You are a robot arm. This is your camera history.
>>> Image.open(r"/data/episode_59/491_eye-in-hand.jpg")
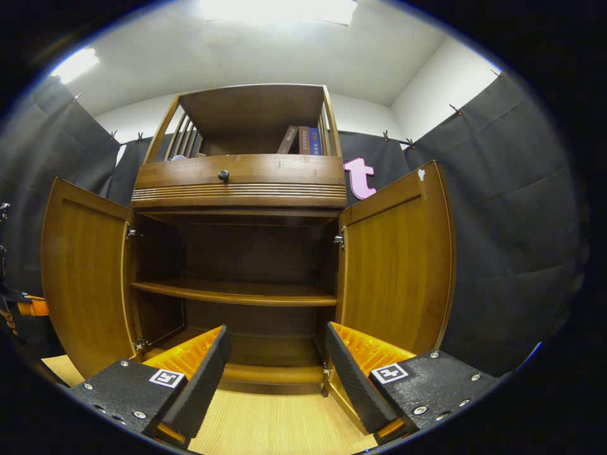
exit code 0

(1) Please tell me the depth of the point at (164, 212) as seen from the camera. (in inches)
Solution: 17.2in
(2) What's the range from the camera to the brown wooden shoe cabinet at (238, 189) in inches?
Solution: 18.0in
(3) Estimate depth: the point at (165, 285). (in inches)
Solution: 18.1in
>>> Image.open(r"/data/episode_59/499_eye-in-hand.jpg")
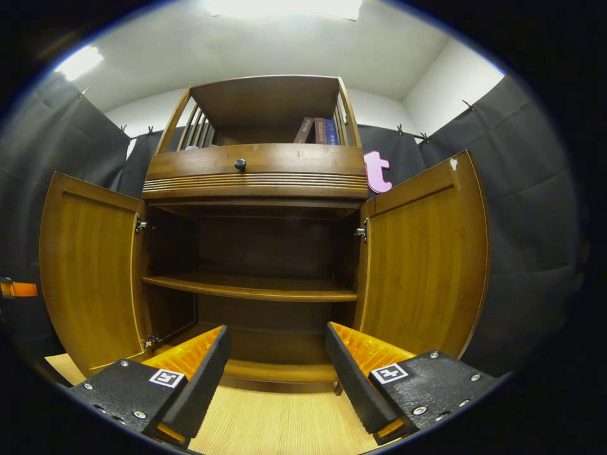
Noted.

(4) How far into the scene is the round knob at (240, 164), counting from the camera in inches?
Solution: 17.0in
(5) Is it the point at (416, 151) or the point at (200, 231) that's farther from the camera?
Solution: the point at (416, 151)
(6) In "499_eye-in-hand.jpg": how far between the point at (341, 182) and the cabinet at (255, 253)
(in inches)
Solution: 18.7in
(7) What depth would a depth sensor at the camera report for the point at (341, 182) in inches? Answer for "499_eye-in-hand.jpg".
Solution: 17.9in
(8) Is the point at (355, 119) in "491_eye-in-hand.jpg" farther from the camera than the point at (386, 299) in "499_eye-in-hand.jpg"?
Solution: yes
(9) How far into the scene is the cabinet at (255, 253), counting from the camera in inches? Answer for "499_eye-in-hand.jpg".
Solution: 30.2in
